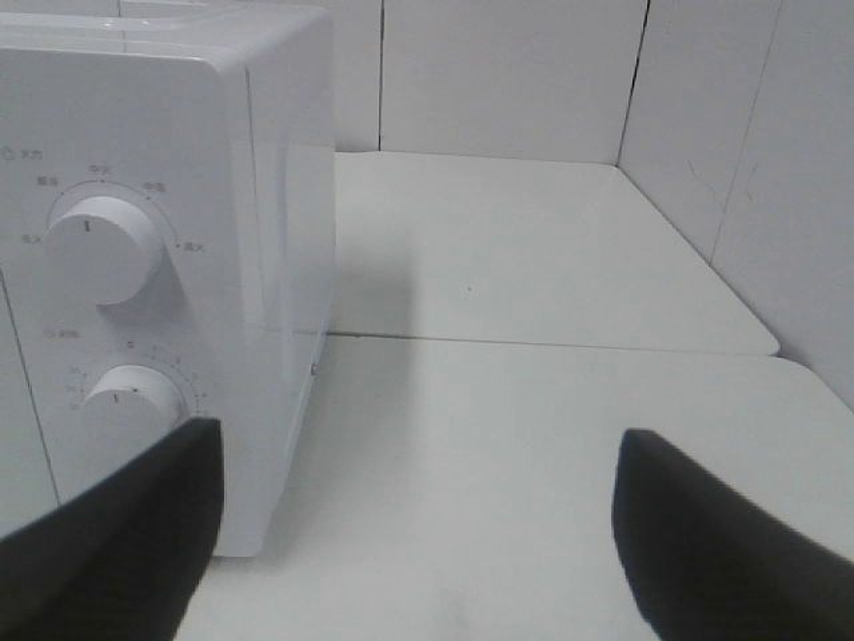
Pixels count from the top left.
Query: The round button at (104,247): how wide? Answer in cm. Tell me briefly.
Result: The breadth of the round button at (104,247) is about 4.0cm.
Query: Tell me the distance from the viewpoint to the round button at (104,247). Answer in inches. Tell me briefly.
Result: The round button at (104,247) lies at roughly 9.5in from the camera.
